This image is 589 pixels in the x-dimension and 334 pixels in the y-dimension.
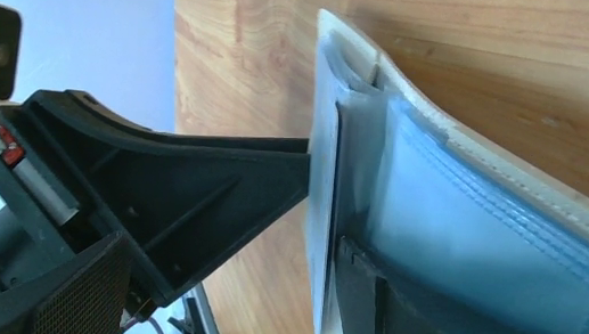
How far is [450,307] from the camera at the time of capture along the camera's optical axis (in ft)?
0.30

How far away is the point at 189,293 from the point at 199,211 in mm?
401

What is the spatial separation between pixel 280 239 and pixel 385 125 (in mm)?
166

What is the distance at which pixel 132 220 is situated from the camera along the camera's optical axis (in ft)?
0.63

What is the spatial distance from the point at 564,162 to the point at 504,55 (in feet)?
0.10

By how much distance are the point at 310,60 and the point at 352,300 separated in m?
0.13

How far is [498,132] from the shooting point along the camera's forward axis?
12.3 cm

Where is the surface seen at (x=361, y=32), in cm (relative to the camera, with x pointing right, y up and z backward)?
(2.1, 4.4, -16.4)

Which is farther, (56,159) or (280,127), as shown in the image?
(280,127)

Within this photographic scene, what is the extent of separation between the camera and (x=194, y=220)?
199 mm

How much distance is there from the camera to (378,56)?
0.497ft

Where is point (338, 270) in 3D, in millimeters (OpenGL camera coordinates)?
(12, -30, -142)

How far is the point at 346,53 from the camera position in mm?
164

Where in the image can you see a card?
(324, 206)

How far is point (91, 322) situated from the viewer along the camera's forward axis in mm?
107

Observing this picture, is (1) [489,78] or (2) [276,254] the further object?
(2) [276,254]

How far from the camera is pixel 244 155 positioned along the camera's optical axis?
19.9 centimetres

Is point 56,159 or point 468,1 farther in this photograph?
point 56,159
